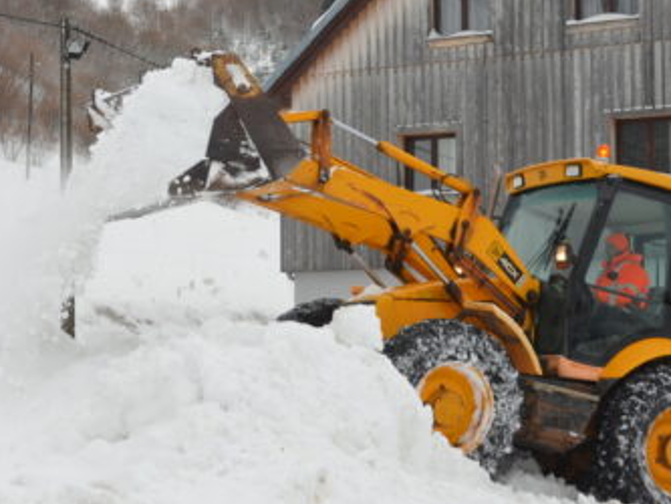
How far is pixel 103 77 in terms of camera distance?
4062 cm

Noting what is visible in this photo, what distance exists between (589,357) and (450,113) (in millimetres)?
11114

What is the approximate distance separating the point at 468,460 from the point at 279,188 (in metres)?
2.12

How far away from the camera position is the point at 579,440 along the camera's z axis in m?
8.53

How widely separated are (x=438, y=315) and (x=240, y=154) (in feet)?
6.23

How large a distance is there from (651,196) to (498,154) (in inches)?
399

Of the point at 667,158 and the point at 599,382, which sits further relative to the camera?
the point at 667,158

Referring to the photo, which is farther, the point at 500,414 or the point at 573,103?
the point at 573,103

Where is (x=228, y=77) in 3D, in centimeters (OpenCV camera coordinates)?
(-70, -114, 842)

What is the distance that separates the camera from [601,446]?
343 inches

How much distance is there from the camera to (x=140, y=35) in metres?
48.3

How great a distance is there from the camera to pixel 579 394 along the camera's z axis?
866 centimetres

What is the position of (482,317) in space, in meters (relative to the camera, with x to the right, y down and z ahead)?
(0.98, 0.44, 8.81)

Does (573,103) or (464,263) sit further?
(573,103)

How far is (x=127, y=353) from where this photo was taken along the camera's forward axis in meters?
8.81

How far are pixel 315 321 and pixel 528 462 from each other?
1836 millimetres

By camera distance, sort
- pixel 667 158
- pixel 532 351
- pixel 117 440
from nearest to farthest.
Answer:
1. pixel 117 440
2. pixel 532 351
3. pixel 667 158

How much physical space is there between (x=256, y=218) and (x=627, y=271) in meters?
23.4

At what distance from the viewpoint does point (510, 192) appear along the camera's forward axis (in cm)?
997

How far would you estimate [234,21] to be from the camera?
56.4 m

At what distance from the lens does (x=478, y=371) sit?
8328 millimetres

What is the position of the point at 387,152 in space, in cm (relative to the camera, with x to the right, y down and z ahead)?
(36, -68, 896)

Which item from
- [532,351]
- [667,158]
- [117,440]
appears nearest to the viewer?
[117,440]
